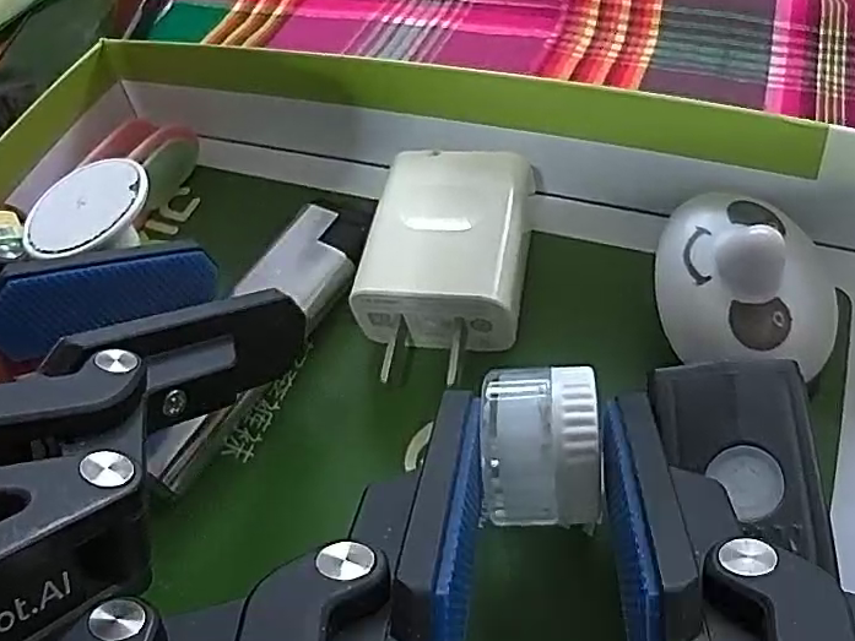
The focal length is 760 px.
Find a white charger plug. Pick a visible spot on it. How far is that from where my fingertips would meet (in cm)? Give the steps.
Where the fingertips would meet: at (542, 433), depth ≈ 12.9 cm
White charger plug: at (442, 269), depth ≈ 14.4 cm
Ahead = object depth − fingertip depth = 14.4 − 12.9 = 1.5 cm
Right of the fingertips ≈ -1.9 cm
Down from the fingertips ≈ -2.8 cm
Total distance = √(ahead² + right² + down²) = √(1.5² + (-1.9)² + (-2.8)²) = 3.7 cm
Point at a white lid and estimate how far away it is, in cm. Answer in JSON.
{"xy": [95, 202], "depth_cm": 14.8}
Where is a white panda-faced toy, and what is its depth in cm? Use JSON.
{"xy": [741, 284], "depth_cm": 13.4}
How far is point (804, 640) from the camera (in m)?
0.063
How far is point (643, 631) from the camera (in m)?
0.072
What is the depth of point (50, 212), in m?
0.147
